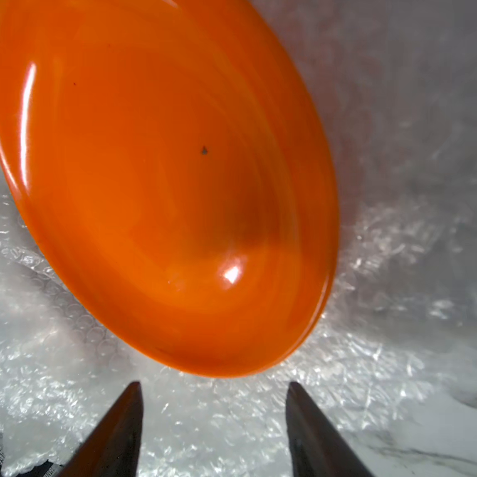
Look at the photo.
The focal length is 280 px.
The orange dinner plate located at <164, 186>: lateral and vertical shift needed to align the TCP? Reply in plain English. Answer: The offset is 2.0 centimetres to the left and 5.9 centimetres up.
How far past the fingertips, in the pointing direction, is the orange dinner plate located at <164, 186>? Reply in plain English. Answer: The orange dinner plate located at <164, 186>: 3.8 centimetres.
